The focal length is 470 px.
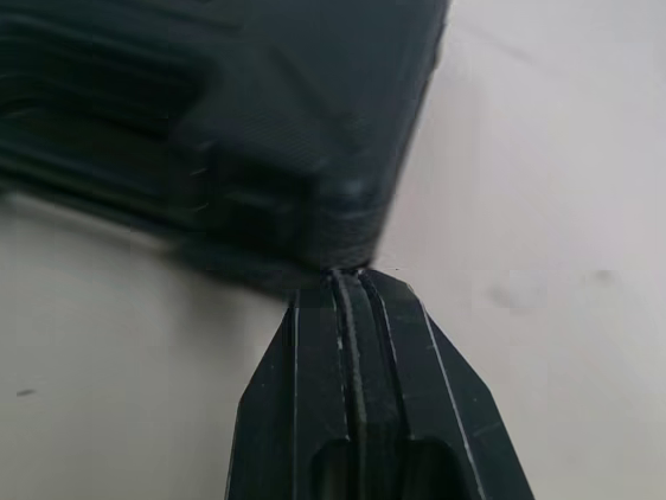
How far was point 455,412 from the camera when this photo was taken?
2.34 inches

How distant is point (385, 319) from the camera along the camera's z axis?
71 mm

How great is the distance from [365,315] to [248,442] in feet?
0.08

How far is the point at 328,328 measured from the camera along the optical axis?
6.9 centimetres

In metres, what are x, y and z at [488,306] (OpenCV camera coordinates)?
(0.059, 0.021, 0.177)

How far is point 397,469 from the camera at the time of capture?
0.06m

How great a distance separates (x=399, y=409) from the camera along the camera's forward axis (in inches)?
2.33

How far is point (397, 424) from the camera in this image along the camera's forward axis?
0.06m

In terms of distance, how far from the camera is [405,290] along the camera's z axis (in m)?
0.08

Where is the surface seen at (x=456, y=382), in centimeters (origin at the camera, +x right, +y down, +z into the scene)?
(1.7, 1.8, 6.3)

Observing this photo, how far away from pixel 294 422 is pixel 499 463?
2.5cm

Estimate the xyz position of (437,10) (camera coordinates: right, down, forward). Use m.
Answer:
(0.046, -0.106, 0.205)

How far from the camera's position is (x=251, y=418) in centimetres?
6.0

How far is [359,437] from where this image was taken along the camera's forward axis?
57 mm
